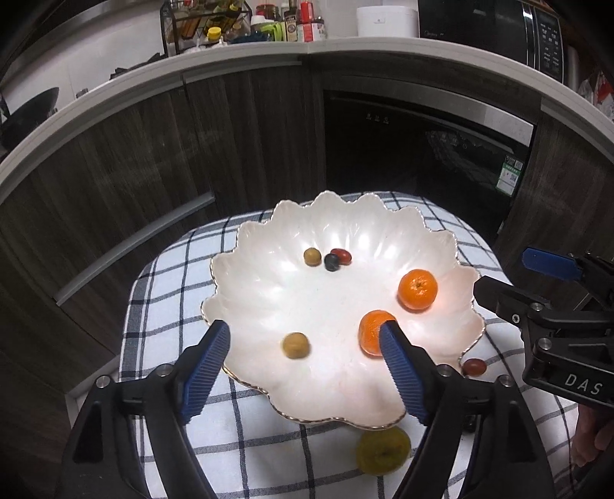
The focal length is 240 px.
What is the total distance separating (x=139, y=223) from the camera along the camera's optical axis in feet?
1.620

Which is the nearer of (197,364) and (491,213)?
(197,364)

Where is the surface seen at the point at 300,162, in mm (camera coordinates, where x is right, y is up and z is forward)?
(-12, 337, 755)

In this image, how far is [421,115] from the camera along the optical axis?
1.379 ft

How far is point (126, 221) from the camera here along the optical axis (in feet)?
1.521

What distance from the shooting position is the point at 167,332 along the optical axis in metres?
0.250

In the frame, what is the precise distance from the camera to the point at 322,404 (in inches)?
6.67

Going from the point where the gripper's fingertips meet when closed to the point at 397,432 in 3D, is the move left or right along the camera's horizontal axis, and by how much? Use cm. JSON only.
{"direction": "right", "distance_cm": 7.2}

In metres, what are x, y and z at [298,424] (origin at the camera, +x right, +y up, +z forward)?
(-0.005, -0.152, 0.182)

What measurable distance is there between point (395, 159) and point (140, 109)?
25.44 inches

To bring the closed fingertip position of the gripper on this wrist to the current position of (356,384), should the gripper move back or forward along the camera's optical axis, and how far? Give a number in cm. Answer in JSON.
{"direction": "forward", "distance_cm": 6.7}

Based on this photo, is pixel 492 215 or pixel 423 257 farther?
pixel 492 215

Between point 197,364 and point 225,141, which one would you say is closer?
point 197,364

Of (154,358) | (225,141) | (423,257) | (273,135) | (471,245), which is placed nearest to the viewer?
(154,358)

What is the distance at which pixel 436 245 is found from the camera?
0.256 m

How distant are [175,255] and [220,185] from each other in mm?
330

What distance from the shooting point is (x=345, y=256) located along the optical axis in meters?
0.301

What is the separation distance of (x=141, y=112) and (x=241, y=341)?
52.1 cm

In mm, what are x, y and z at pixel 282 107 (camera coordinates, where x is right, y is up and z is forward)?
(-63, 451, 584)

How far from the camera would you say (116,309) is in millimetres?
537

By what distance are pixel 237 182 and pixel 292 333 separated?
1.783 feet

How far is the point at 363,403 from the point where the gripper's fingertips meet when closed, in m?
0.109

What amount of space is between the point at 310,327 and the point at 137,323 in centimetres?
23.3

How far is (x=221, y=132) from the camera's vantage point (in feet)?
1.697

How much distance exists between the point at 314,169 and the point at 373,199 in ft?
1.872

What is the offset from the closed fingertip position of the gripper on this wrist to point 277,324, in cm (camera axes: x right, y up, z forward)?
(-2.9, -3.5, 12.3)

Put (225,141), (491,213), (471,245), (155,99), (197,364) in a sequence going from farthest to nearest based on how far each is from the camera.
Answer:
1. (225,141)
2. (491,213)
3. (155,99)
4. (471,245)
5. (197,364)
